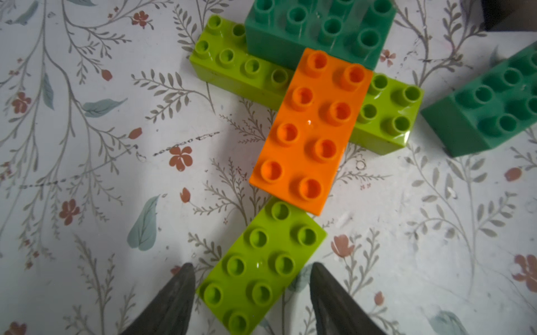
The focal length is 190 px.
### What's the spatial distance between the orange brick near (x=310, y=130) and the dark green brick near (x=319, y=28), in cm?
About 5 cm apart.

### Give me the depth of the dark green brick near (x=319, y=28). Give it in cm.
Depth: 9 cm.

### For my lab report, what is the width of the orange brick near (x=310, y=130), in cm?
Somewhere near 3 cm.

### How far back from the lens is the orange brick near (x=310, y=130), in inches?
Depth: 3 in.

